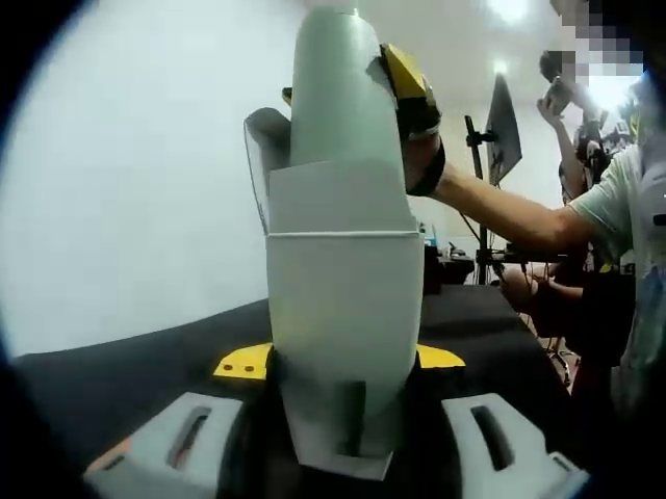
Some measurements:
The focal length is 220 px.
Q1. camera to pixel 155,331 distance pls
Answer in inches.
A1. 13.2 in

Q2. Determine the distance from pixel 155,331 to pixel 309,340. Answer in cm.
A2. 47.8 cm

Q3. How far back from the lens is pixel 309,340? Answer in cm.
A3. 8.5 cm

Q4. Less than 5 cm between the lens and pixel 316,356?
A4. no

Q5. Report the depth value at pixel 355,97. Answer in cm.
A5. 9.0 cm

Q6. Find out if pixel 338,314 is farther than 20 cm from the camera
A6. no

